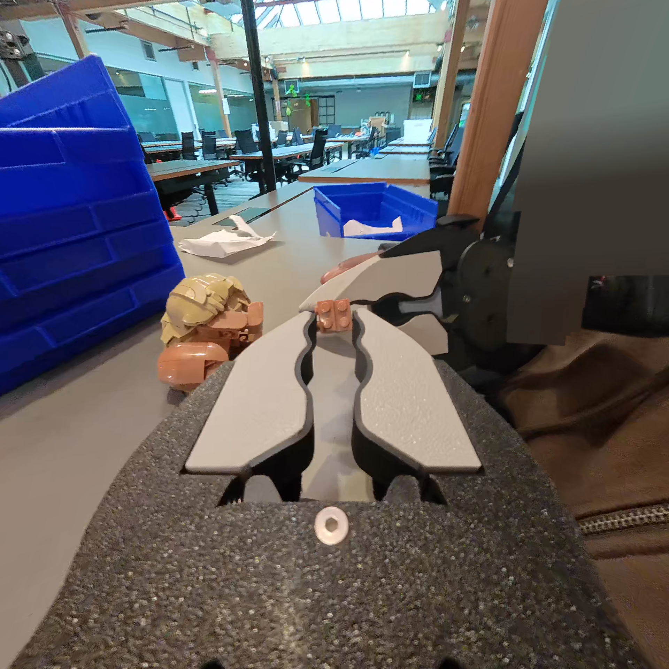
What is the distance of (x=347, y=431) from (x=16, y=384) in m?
0.28

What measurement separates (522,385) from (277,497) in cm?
20.2

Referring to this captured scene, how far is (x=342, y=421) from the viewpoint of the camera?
0.687ft

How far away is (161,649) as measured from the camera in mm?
38

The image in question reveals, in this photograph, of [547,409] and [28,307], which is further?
[28,307]

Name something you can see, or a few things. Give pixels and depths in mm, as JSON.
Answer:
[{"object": "small brown studded brick", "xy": [333, 320], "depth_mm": 137}, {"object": "grey table", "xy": [72, 452], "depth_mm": 191}]

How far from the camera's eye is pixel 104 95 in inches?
9.64

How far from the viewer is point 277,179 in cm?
451.0

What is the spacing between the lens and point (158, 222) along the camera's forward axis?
0.29 metres

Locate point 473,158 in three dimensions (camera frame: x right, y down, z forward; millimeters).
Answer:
(655, -827, 1321)

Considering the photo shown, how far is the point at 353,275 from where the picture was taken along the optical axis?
161 mm

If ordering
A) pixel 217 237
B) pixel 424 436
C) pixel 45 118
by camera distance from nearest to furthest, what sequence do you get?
pixel 424 436, pixel 45 118, pixel 217 237

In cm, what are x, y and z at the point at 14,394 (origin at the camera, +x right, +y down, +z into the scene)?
(-26.7, 5.0, 23.4)

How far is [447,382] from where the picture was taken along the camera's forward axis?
85 mm

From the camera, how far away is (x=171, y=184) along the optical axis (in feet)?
7.26

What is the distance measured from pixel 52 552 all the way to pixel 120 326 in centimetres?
21.1

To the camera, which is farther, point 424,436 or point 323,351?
point 323,351

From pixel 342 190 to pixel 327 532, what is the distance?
2.766ft
